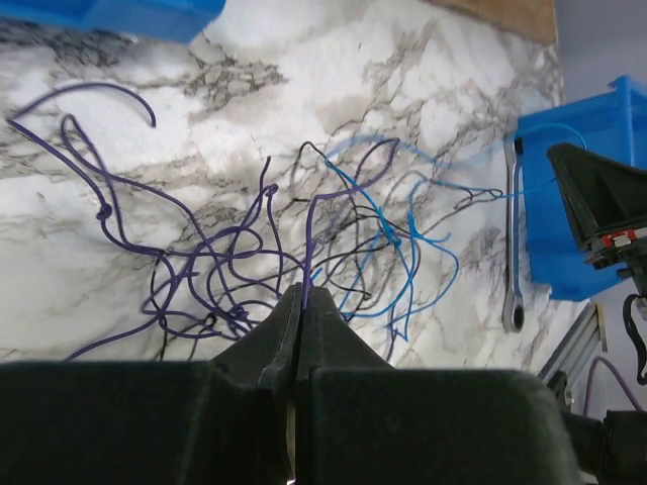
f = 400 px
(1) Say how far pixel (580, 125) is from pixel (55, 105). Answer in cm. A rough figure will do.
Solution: Close to 49 centimetres.
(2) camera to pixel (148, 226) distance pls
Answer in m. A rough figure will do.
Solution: The camera is 0.19 metres from pixel (148, 226).
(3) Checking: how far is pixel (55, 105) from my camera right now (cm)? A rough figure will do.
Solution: The camera is 16 centimetres from pixel (55, 105).
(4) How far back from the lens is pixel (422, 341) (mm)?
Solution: Close to 336 millimetres.
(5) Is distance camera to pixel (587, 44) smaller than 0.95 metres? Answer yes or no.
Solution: Yes.
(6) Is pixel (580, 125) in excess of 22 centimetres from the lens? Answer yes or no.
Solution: Yes.
